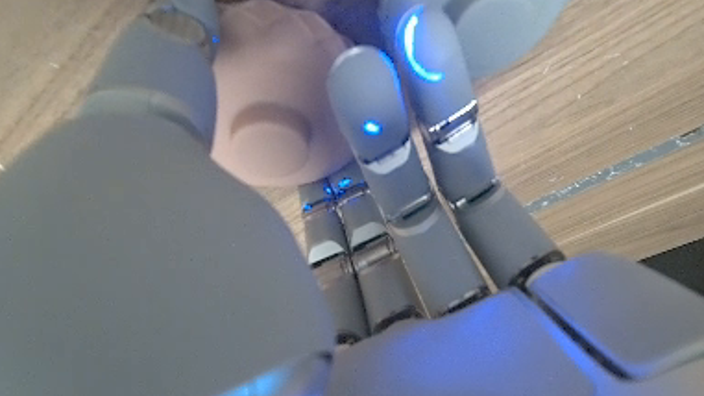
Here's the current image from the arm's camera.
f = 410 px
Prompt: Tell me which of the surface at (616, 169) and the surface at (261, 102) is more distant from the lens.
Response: the surface at (616, 169)

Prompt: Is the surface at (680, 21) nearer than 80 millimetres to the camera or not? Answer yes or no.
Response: no

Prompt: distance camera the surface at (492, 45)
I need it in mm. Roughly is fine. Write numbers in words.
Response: one hundred twenty-four millimetres

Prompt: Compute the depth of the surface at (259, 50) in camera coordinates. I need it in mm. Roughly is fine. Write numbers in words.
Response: one hundred twenty-five millimetres

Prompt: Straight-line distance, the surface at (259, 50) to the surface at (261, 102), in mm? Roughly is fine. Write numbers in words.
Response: fourteen millimetres

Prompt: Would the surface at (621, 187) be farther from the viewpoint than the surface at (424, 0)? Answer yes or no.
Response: yes

